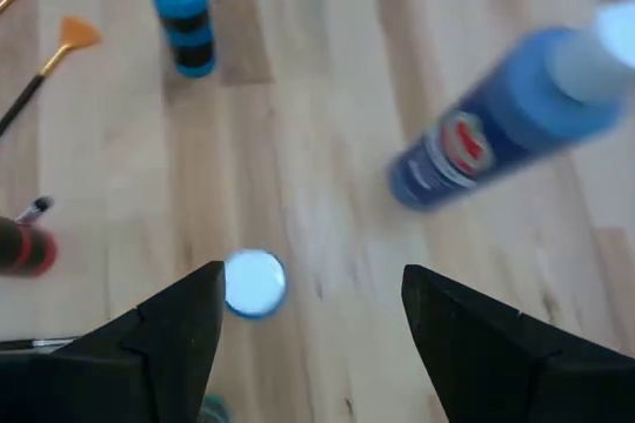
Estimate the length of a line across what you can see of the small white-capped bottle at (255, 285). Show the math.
True size ≈ 2.8 cm
Endpoints: (254, 249), (256, 317)
Size in pixels = sqrt((256 - 254)^2 + (317 - 249)^2) = 68 px
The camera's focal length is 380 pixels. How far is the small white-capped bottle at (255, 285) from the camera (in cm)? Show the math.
Distance = focal length * true size / size in pixels = 380 * 2.8 / 68 = 15.6 cm
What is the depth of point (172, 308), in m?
0.075
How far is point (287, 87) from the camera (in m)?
0.288
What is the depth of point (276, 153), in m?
0.277
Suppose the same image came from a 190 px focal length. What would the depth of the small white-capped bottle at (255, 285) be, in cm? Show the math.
Distance = focal length * true size / size in pixels = 190 * 2.8 / 68 = 7.8 cm
